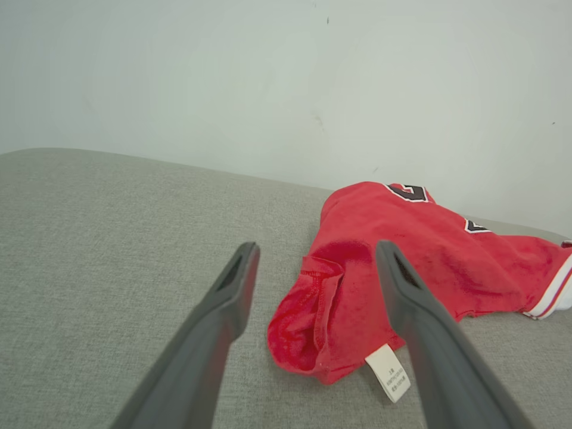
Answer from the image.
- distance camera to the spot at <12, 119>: 23 in
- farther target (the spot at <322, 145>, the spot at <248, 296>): The spot at <322, 145>
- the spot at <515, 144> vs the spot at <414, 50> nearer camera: The spot at <414, 50>
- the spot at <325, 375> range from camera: 7 in
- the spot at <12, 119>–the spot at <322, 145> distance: 24 in
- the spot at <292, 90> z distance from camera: 22 in
